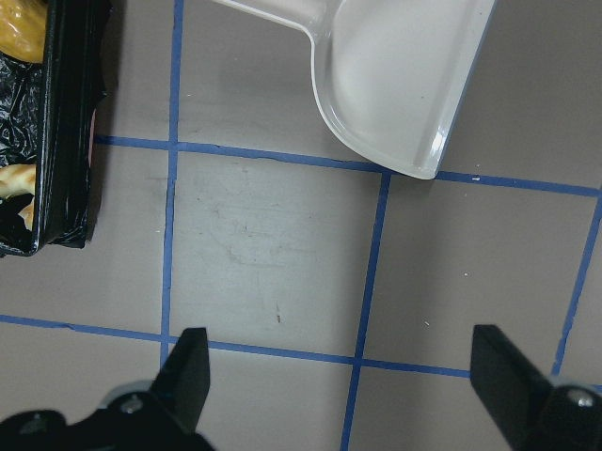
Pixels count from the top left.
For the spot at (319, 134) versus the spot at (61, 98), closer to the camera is the spot at (61, 98).
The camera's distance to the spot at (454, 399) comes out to fifty-five centimetres.
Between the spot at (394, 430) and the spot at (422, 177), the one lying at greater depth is the spot at (394, 430).
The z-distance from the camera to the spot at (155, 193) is fifty centimetres.
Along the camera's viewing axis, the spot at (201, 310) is fifty-three centimetres out.
